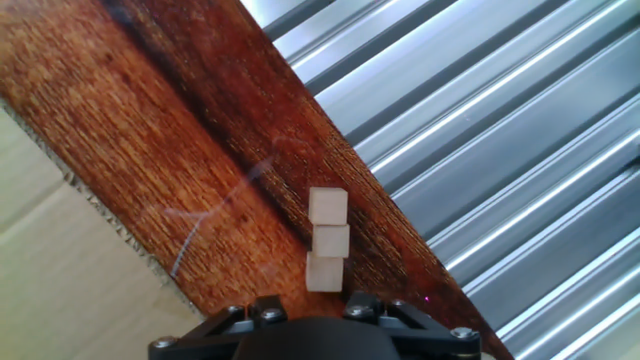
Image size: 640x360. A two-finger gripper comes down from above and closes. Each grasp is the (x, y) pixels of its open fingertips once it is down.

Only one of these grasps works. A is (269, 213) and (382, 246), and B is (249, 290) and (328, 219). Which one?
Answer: A

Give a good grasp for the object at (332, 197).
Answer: [[292, 236], [361, 238]]

